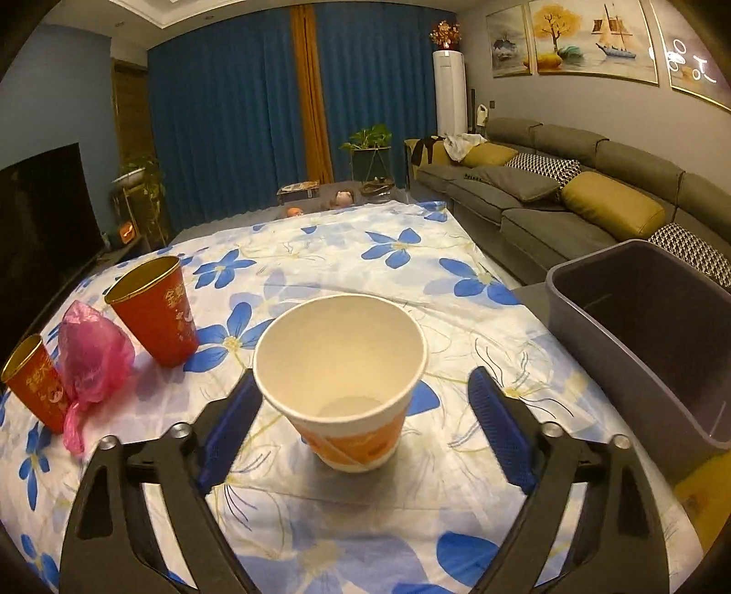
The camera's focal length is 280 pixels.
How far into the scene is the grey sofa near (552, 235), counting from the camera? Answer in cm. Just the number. 100.0
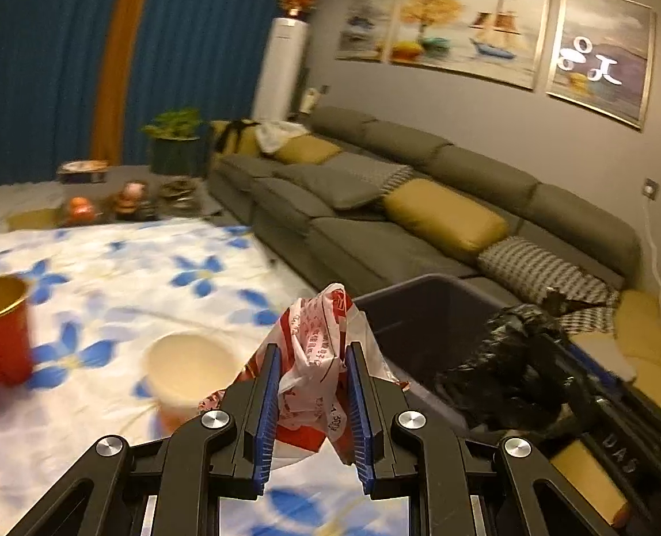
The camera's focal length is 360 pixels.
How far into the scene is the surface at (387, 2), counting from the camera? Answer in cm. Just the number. 218.6
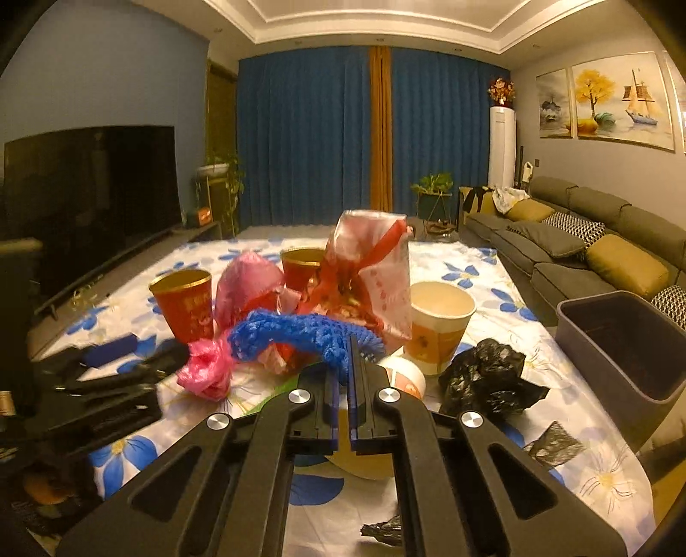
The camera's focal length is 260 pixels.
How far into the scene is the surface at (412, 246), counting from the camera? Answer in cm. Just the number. 59.8
